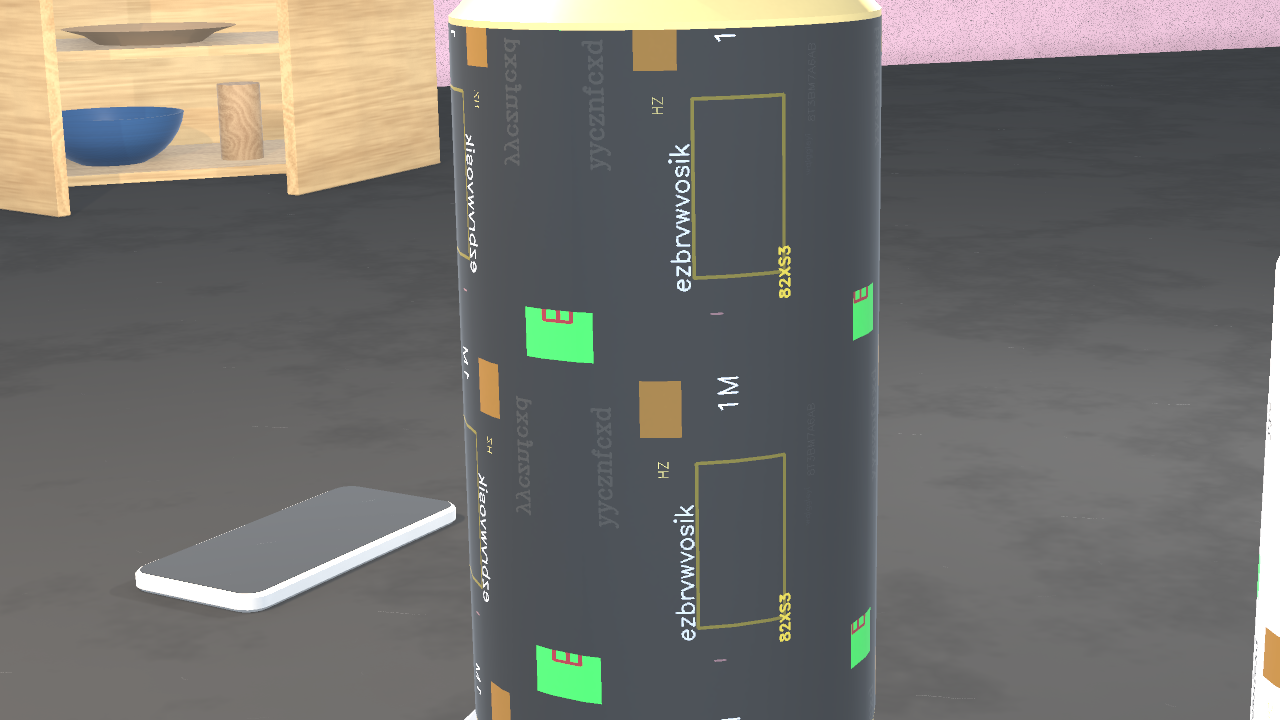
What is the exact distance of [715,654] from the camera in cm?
28.4

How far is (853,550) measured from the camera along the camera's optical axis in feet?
0.968

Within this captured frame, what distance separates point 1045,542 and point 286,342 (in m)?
0.622

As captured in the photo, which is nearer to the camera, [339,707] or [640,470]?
[640,470]

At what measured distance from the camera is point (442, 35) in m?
3.321

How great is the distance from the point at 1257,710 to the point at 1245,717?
16.5 cm

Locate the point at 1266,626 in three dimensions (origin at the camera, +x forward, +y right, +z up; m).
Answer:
(0.511, 0.166, -0.071)

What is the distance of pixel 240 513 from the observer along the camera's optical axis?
93.2cm

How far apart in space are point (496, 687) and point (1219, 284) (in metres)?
1.245

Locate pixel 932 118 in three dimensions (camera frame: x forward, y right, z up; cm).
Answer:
(266.8, 40.6, 33.5)

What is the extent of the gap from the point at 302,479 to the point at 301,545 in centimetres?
13.5

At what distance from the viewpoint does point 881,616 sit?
779 mm

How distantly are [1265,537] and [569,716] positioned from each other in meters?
0.283

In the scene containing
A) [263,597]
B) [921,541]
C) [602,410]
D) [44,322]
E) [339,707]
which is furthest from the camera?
[44,322]

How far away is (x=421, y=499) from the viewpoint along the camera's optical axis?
920 millimetres

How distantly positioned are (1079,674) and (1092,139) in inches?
69.41

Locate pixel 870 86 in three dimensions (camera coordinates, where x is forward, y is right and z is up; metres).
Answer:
(0.284, 0.034, 0.040)

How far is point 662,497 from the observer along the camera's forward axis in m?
0.278

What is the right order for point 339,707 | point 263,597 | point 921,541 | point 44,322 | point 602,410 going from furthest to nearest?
1. point 44,322
2. point 921,541
3. point 263,597
4. point 339,707
5. point 602,410

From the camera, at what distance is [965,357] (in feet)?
4.036

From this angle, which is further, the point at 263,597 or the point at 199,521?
the point at 199,521

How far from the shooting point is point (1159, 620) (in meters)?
0.769
